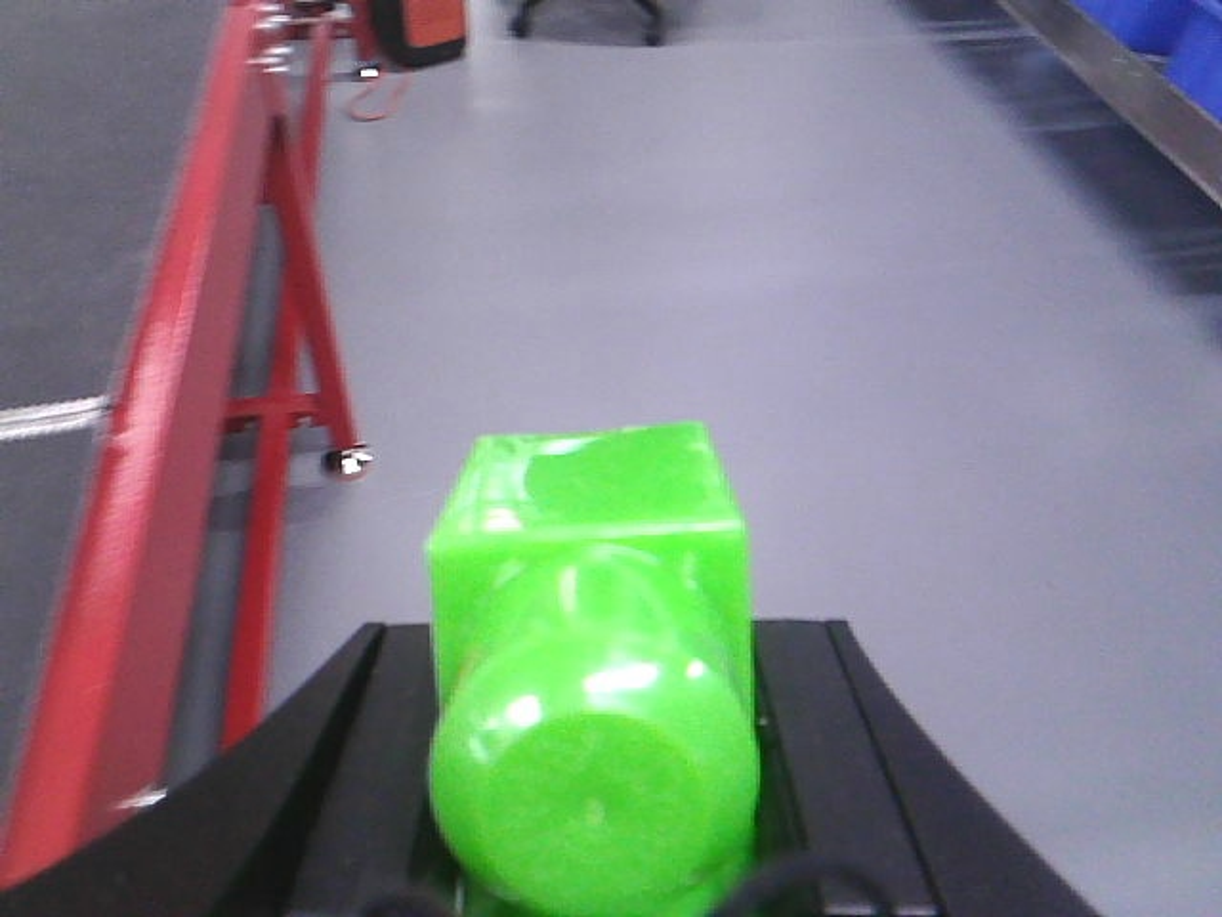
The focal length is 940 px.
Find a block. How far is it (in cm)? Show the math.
Location: (589, 554)
Edges: (436, 670), (753, 670)
Apparent size = 753 - 436 = 317 px
Real size ≈ 3.3 cm
Distance from the camera = focal length × real size / apparent size = 940 × 3.3 / 317 = 9.8 cm
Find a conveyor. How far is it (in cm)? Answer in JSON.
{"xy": [77, 191], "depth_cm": 76.3}
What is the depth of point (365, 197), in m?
2.218
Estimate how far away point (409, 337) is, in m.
1.848
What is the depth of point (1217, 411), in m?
1.633
